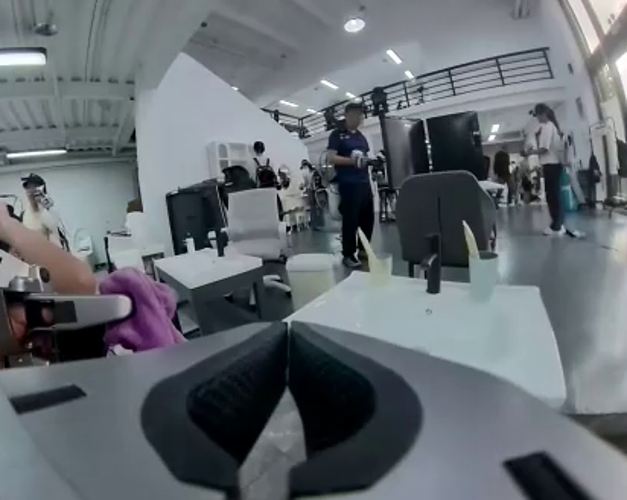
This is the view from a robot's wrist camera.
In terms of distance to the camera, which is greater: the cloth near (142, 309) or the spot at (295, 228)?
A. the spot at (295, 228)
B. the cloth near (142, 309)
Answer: A
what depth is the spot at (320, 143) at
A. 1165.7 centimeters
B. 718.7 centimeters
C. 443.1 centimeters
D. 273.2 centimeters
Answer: B
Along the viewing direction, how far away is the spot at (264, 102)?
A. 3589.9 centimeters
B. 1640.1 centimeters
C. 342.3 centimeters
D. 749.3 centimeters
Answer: D
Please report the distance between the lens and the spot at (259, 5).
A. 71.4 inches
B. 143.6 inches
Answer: B
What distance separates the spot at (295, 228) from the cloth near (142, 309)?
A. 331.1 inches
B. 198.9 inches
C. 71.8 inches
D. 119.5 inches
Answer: B
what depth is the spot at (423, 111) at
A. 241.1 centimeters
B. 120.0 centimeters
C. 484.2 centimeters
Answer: C
